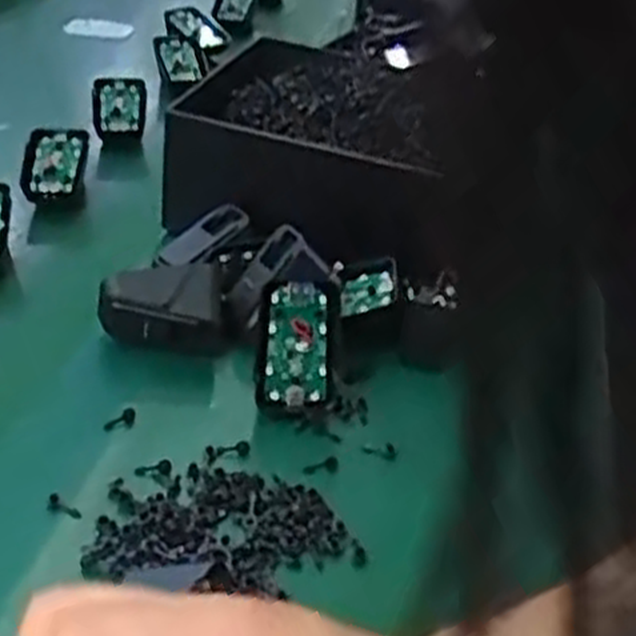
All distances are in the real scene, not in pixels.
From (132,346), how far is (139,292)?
1.38 inches

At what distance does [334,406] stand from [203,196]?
0.20 meters

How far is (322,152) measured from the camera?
25.04 inches

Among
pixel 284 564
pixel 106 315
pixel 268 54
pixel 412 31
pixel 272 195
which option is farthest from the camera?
pixel 412 31

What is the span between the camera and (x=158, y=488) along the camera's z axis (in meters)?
0.47

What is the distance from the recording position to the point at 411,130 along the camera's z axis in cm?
66.0

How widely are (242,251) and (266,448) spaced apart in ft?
0.48

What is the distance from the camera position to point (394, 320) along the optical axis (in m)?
0.56

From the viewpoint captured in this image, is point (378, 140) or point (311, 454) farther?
point (378, 140)

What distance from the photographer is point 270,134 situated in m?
0.64

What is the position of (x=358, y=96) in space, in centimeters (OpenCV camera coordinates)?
(2.8, -15.5, 69.5)

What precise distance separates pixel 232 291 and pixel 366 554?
0.634 feet

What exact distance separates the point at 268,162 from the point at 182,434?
221 millimetres

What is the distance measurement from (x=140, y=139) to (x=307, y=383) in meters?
0.38

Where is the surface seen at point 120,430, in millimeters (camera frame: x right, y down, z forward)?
(-100, 56, 493)

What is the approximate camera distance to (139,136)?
0.81 metres

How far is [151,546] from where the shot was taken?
42.4cm

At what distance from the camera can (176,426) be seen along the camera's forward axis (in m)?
0.50

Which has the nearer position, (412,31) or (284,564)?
(284,564)

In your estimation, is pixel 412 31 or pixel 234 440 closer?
pixel 234 440

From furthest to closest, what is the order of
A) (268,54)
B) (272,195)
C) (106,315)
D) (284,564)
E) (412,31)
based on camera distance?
(412,31) → (268,54) → (272,195) → (106,315) → (284,564)

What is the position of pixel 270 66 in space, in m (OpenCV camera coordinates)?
(-0.035, -0.185, 0.727)

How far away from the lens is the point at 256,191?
2.079 ft
